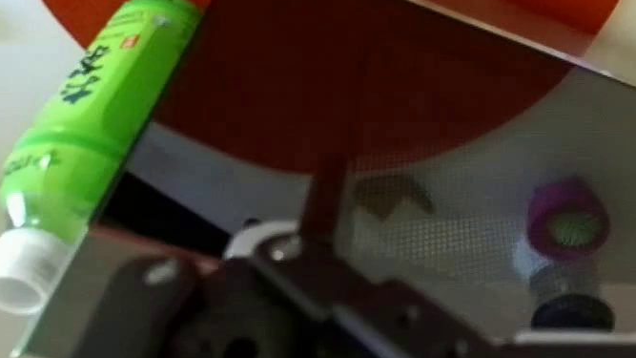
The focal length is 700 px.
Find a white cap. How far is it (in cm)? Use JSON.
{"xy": [30, 258], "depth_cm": 29.0}
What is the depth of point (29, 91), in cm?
48.4
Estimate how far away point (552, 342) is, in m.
0.099
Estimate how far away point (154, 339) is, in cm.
9.2
